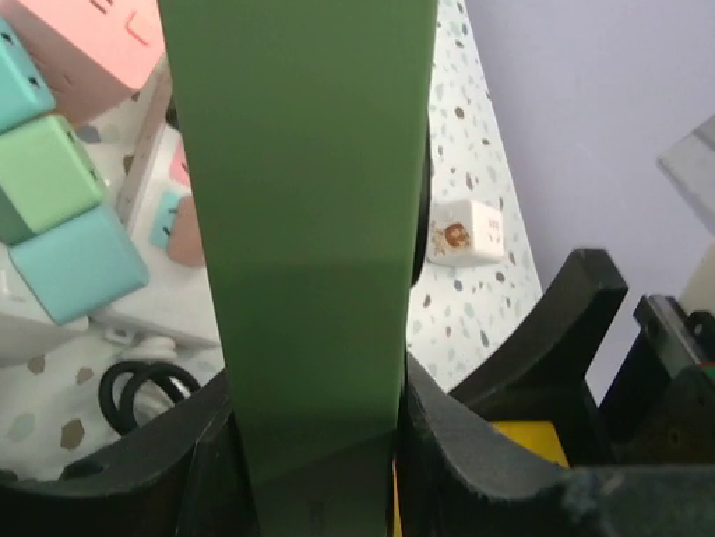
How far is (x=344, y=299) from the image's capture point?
0.085 meters

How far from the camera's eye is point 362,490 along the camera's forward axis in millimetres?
114

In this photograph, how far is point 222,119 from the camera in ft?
0.224

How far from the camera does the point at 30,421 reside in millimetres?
274

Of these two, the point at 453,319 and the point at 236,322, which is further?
the point at 453,319

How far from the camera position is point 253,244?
0.079m

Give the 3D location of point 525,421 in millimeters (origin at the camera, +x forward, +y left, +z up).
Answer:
(185, -57, -52)

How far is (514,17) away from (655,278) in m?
0.369

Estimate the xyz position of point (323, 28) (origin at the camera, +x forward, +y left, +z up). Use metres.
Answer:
(0.062, 0.004, 0.027)

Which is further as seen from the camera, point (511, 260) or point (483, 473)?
point (511, 260)

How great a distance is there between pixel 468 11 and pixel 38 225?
2.040 feet

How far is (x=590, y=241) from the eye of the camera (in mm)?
703

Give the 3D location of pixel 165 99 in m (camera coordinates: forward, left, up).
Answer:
(0.331, 0.117, 0.103)

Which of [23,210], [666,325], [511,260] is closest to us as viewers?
[666,325]

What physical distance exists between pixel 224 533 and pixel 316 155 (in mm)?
61

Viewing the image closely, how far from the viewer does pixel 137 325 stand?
0.982 feet

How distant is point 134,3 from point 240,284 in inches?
8.72

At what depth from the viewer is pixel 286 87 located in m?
0.066

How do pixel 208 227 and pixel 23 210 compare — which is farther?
pixel 23 210

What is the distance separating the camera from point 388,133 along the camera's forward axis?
0.231 ft

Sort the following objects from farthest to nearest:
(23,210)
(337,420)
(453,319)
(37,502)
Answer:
(453,319) → (23,210) → (337,420) → (37,502)

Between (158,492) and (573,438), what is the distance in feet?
0.521
